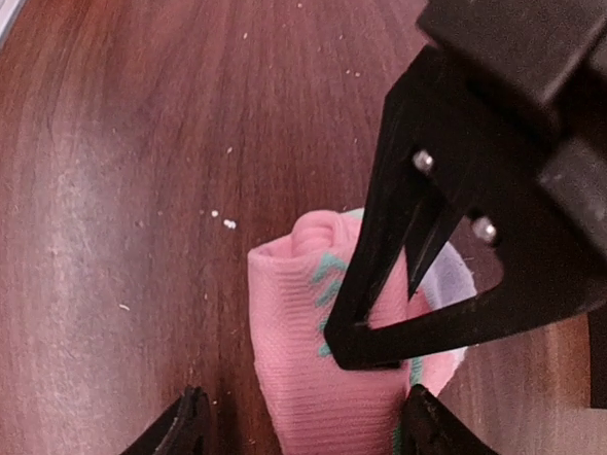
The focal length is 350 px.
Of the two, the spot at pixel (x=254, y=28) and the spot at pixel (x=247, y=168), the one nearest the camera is the spot at pixel (x=247, y=168).
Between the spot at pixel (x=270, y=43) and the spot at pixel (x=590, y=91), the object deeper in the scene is the spot at pixel (x=270, y=43).
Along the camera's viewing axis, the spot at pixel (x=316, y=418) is 96 millimeters out.
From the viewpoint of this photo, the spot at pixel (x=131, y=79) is 135 millimeters away.
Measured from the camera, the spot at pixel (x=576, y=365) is 187 millimeters away.
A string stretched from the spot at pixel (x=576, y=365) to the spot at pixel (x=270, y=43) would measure 295 millimeters.
